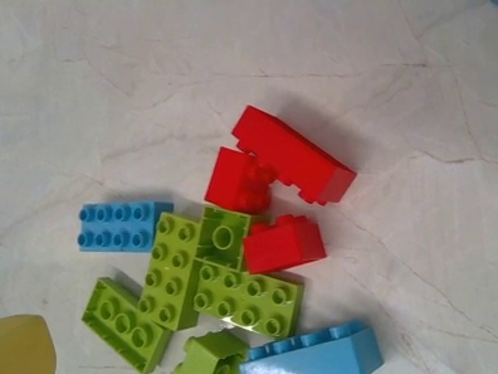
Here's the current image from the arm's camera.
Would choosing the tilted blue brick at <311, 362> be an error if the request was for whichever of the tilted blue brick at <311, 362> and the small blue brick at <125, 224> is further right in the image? no
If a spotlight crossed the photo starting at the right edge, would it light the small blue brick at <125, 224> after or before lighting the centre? after
